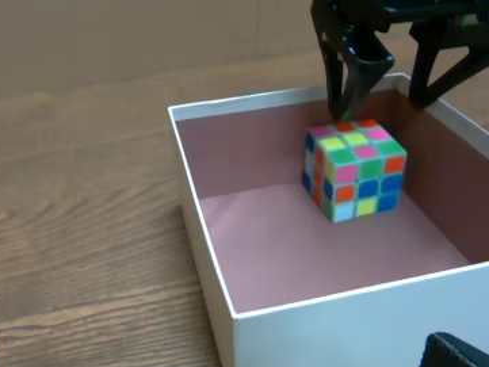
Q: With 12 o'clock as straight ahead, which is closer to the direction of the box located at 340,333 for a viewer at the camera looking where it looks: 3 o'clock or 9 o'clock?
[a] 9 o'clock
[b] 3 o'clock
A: [b] 3 o'clock
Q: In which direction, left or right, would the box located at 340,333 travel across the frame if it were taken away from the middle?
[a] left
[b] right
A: [b] right
